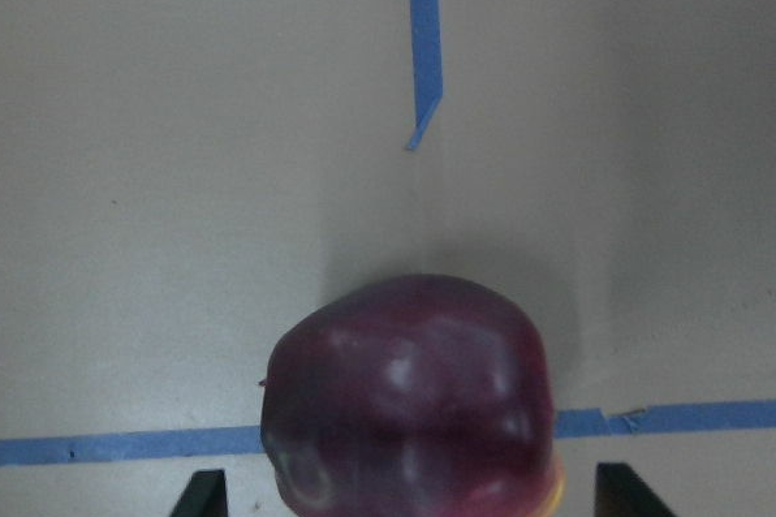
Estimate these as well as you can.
On the wrist cam picture, the dark maroon apple is away from where the fingers aim, vertically, by 2.1 cm up.
The z-distance from the camera to the dark maroon apple is 14.9 cm.
